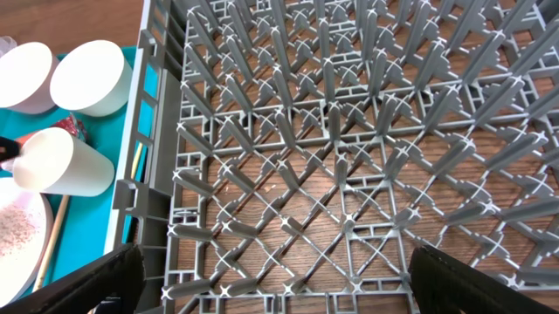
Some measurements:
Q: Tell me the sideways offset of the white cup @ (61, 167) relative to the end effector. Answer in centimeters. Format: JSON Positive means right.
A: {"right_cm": -24.1}
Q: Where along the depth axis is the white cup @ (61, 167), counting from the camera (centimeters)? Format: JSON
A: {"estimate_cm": 31.2}
